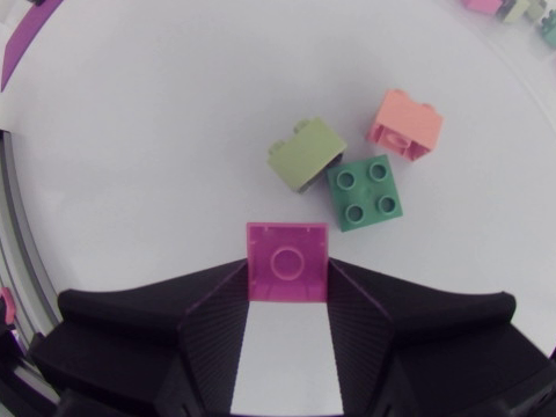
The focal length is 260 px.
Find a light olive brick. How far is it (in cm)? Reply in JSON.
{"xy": [306, 151], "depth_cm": 11.3}
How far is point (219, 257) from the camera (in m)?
0.146
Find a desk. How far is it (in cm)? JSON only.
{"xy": [162, 116], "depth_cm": 15.8}
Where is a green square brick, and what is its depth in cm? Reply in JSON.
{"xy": [363, 192], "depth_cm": 12.1}
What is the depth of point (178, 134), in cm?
15.5
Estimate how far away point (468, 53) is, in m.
0.136
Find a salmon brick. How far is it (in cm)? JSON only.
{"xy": [405, 123], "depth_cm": 10.9}
